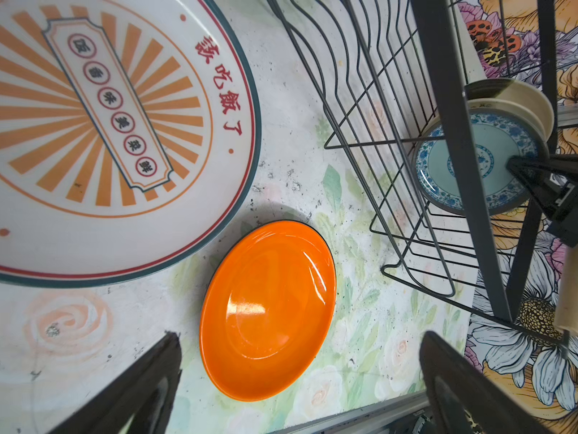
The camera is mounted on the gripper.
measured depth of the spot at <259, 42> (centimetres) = 22.1
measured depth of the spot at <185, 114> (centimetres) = 16.4
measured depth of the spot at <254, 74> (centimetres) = 22.2
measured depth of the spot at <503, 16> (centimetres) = 45.8
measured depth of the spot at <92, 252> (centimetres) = 13.8
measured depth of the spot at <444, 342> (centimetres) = 8.4
